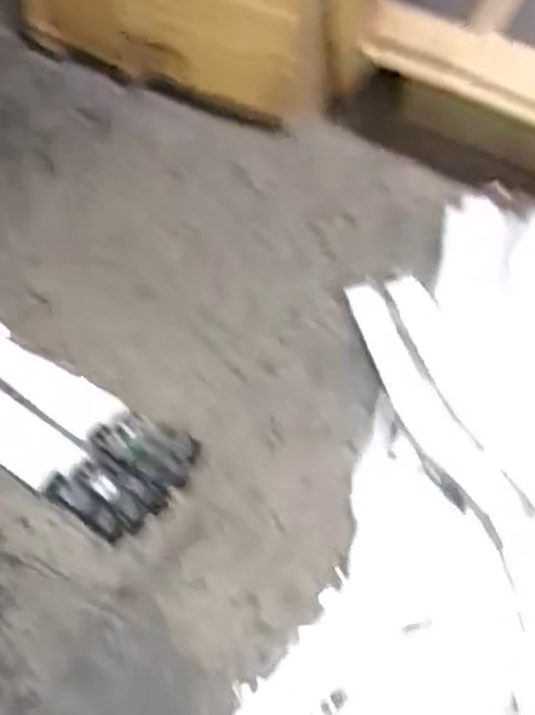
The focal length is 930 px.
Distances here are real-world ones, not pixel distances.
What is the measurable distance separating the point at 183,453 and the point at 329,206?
337 millimetres

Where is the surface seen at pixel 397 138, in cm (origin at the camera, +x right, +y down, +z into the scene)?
(13.2, -22.5, 101.1)

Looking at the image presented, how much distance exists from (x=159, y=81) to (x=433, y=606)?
2.200ft

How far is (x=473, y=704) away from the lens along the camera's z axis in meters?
0.550

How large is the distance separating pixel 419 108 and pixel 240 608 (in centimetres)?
55.6

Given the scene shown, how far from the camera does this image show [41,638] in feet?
1.984

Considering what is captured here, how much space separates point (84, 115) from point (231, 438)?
454mm

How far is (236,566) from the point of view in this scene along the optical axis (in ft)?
2.158

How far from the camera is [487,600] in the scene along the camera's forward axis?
1.928ft

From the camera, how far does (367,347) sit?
813 millimetres

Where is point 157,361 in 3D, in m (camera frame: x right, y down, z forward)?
(-0.097, 0.004, 0.814)

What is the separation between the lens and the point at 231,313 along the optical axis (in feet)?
2.725

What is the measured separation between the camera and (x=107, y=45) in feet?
3.443

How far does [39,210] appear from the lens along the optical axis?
0.918 metres

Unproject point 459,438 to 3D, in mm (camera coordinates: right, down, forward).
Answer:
(144, 63, 730)

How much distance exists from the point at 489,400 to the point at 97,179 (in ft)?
1.422

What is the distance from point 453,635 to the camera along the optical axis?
587 mm
